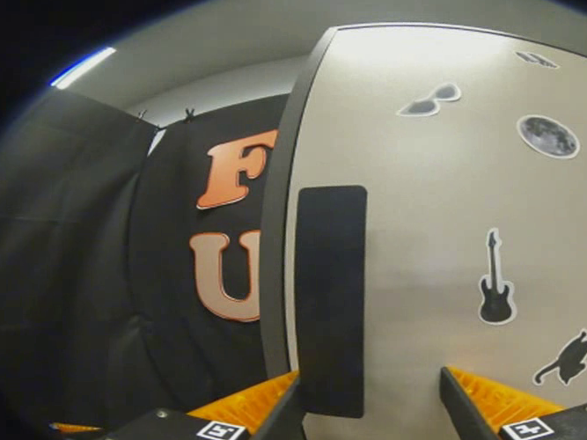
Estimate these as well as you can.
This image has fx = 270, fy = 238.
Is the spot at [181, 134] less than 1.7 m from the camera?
yes
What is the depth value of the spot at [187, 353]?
0.702 m
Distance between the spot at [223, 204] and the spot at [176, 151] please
0.295 m
